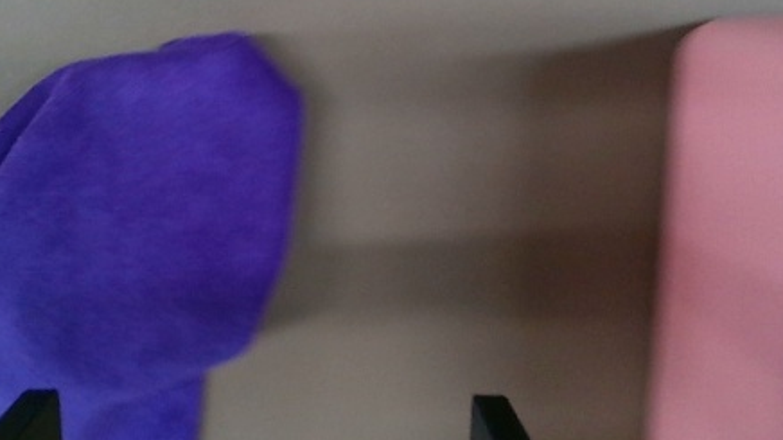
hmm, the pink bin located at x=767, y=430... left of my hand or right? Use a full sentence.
To bring the tool in line with the pink bin located at x=767, y=430, nudge it right.
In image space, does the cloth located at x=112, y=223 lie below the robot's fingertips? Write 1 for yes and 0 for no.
0.
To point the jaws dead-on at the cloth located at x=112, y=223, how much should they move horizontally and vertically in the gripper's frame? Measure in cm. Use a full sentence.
To line the gripper up with the cloth located at x=112, y=223 in its own frame, it should move 5.6 cm left and 3.0 cm up.
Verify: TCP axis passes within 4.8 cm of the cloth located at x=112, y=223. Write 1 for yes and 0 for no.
0
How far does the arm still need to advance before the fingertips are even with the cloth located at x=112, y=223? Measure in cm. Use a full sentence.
Depth-wise, along the approach, the cloth located at x=112, y=223 lies in front of the fingers by 6.7 cm.
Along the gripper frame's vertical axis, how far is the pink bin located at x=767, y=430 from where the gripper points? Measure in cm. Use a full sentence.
The up/down offset of the pink bin located at x=767, y=430 from the tool axis, in gripper coordinates, is 2.4 cm down.
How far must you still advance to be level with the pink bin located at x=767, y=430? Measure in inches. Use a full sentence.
Counting only the direction the gripper points, the pink bin located at x=767, y=430 is ahead of the jaw tips by 1.3 in.
